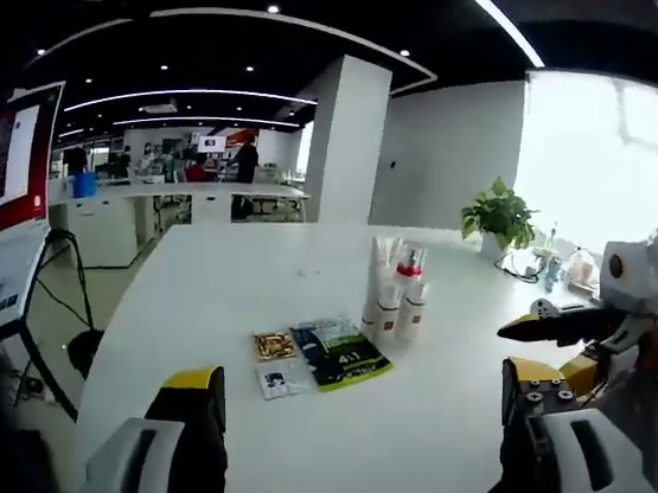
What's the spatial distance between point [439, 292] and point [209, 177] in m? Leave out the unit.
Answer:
4.60
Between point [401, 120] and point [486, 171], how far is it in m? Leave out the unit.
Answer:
1.67
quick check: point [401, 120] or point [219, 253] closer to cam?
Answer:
point [219, 253]
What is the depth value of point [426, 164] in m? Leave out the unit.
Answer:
2.91
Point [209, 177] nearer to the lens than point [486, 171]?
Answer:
no
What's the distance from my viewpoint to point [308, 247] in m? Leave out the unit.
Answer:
0.84
